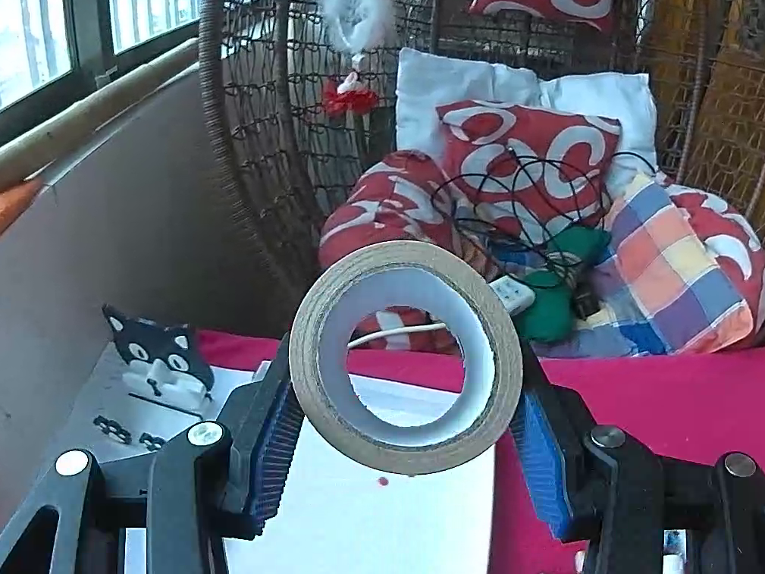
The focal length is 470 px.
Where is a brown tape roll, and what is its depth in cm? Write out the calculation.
Pixel: (327, 393)
Opposite edges: (303, 410), (505, 309)
Apparent span = √((505 - 303)² + (410 - 309)²) = 226 px
True span ≈ 4.7 cm
Depth = focal length · true span / apparent span = 470 · 4.7 / 226 = 9.8 cm
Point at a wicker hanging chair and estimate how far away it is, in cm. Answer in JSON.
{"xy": [562, 44], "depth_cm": 95.6}
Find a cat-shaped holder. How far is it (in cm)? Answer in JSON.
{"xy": [156, 355], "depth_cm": 42.7}
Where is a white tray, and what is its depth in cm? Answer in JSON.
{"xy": [380, 567], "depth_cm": 33.8}
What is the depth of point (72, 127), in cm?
43.3
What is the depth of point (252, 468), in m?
0.068
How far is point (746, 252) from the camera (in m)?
0.547
